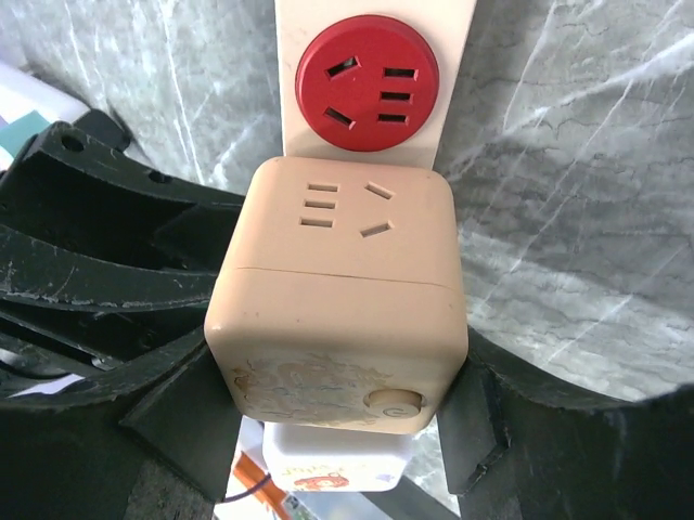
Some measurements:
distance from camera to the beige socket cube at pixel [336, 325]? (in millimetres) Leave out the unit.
87
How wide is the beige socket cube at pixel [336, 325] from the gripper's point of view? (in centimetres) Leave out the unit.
5.5
